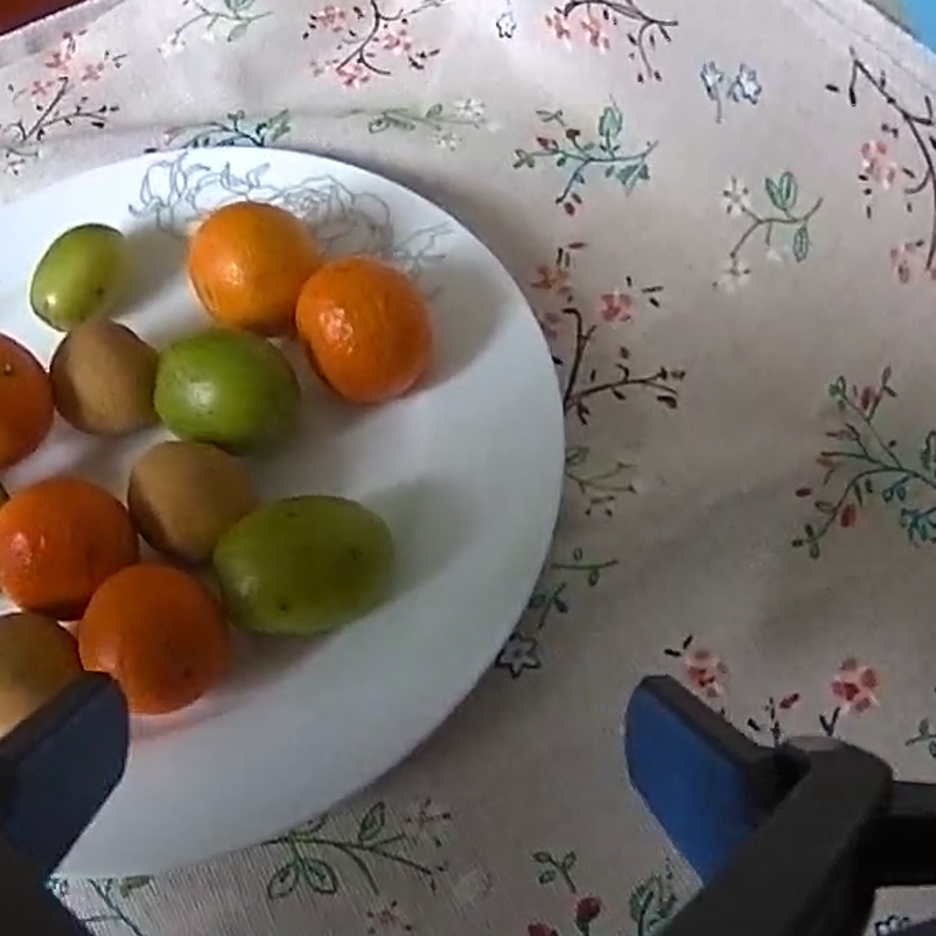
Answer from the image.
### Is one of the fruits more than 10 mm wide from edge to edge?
Yes.

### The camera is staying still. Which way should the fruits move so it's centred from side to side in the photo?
Right.

